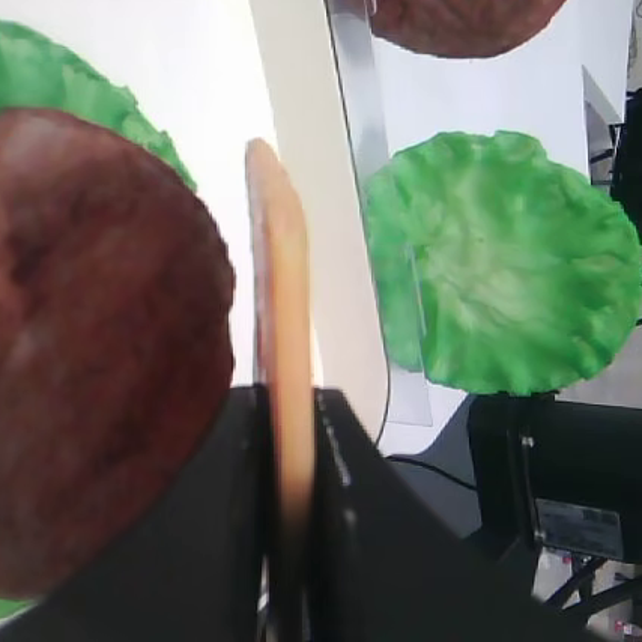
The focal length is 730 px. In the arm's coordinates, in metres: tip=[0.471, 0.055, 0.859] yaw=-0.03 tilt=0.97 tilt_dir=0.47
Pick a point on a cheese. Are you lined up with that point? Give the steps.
Cheese: pixel (281, 266)
Spot straight below the gripper: (123, 396)
Offset right in the image ≈ -0.022 m (measured in the arm's xy plane; from this camera angle, the point appears right of the landing spot)
Offset up in the image ≈ 0.024 m
Image right, in the arm's axes = (cos(yaw), sin(yaw)) = (cos(-0.03), sin(-0.03)) = (1.000, -0.030)
Image up, in the arm's axes = (-sin(yaw), cos(yaw)) = (0.030, 1.000)
Move = offset right × image right + offset up × image up = -0.022 × (1.000, -0.030) + 0.024 × (0.030, 1.000) = (-0.021, 0.025) m
New position = tip + move = (0.471, 0.055) + (-0.021, 0.025) = (0.450, 0.080) m
Length of the move = √((-0.021)² + 0.025²) = 0.033 m
Lined up (within 0.02 m)? 0.033 ≥ 0.02, so no
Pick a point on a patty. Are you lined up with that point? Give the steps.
Patty: pixel (21, 355)
Spot straight below the gripper: (123, 396)
Offset right in the image ≈ -0.023 m
Offset up in the image ≈ 0.010 m
Image right, in the arm's axes = (cos(yaw), sin(yaw)) = (cos(-0.03), sin(-0.03)) = (1.000, -0.030)
Image up, in the arm's axes = (-sin(yaw), cos(yaw)) = (0.030, 1.000)
Move = offset right × image right + offset up × image up = -0.023 × (1.000, -0.030) + 0.010 × (0.030, 1.000) = (-0.023, 0.011) m
New position = tip + move = (0.471, 0.055) + (-0.023, 0.011) = (0.448, 0.066) m
Length of the move = √((-0.023)² + 0.011²) = 0.025 m
Lined up (within 0.02 m)? 0.025 ≥ 0.02, so no
